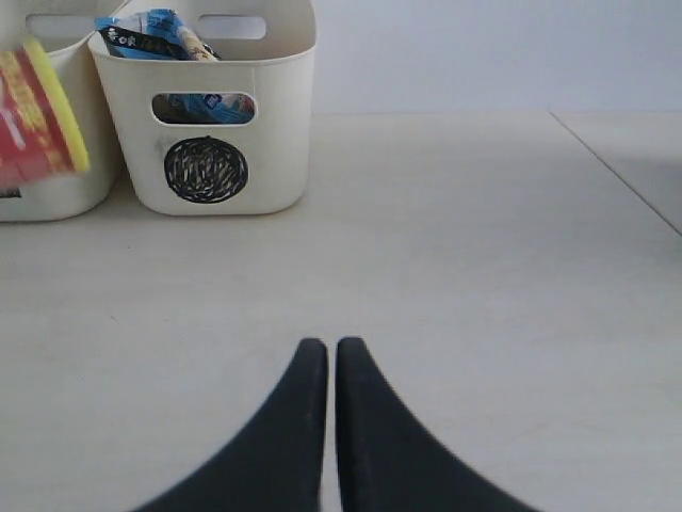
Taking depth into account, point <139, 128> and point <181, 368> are 196 millimetres apart.
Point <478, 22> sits 617 millimetres from the camera.
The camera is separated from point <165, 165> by 435 millimetres.
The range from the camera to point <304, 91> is 421 millimetres.
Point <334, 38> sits 619 millimetres from the camera.
